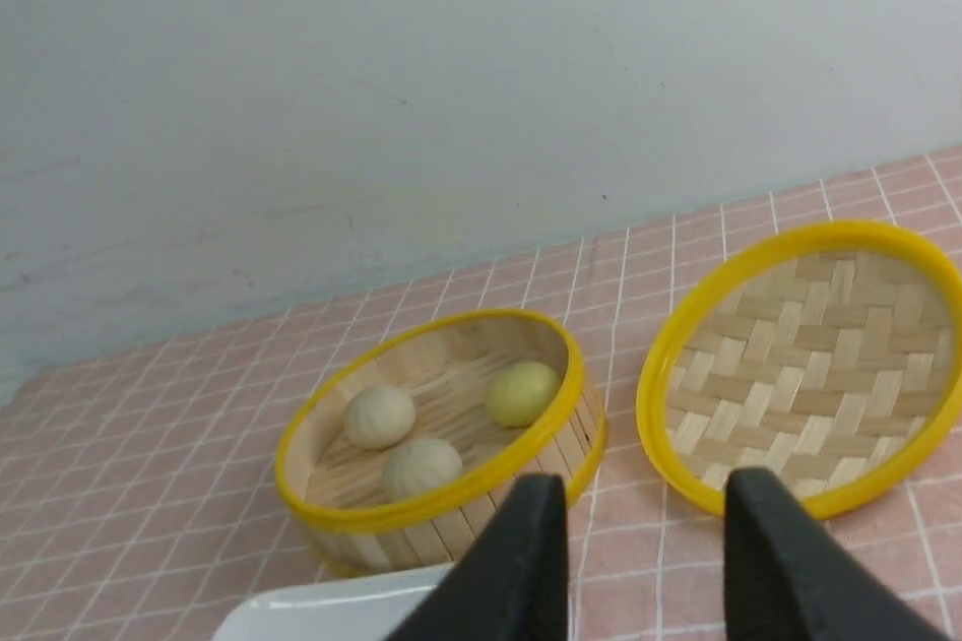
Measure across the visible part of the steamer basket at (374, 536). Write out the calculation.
Real span ≈ 20.8 cm
Edge pixels: (293, 512), (585, 371)
Apparent span = √((585 - 293)² + (512 - 371)²) = 324 px
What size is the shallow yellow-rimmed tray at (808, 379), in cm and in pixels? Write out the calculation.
Real span ≈ 21.9 cm
Edge pixels: (667, 480), (953, 265)
Apparent span = √((953 - 667)² + (480 - 265)²) = 358 px
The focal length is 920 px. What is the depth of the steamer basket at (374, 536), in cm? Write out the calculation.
Distance = focal length × real span / apparent span = 920 × 20.8 / 324 = 59.1 cm
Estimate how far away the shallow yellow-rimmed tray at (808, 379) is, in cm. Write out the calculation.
Distance = focal length × real span / apparent span = 920 × 21.9 / 358 = 56.3 cm
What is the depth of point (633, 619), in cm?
51.0
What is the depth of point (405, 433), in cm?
68.3
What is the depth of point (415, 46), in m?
0.855
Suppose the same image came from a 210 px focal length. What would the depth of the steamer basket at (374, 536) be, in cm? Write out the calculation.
Distance = focal length × real span / apparent span = 210 × 20.8 / 324 = 13.5 cm
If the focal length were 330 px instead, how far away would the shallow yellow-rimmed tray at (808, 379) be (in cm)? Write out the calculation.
Distance = focal length × real span / apparent span = 330 × 21.9 / 358 = 20.2 cm
